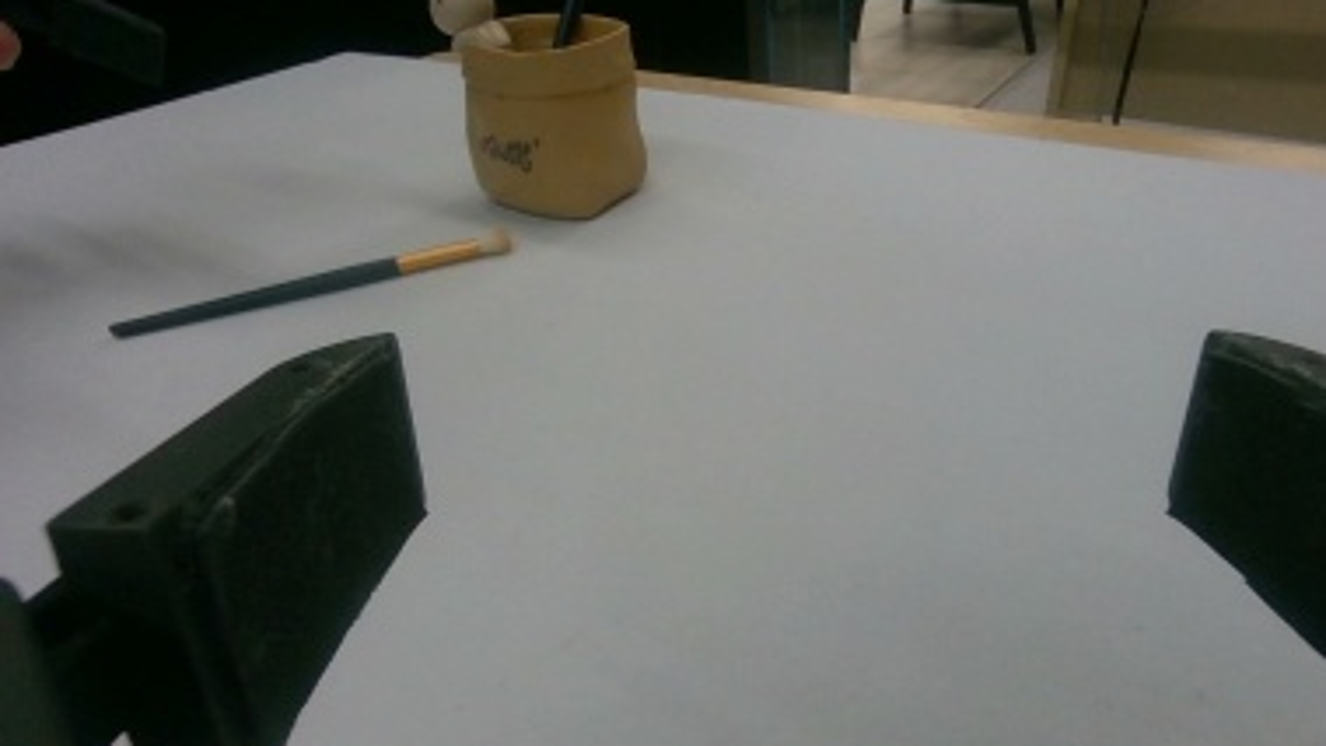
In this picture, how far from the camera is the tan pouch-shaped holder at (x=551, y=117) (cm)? 32.9cm or so.
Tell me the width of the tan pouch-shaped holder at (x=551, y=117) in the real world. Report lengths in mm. 79mm
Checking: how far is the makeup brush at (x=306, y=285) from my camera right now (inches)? The makeup brush at (x=306, y=285) sits about 12.3in away.
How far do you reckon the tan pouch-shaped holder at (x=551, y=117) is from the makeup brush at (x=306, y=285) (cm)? Close to 12.4cm.
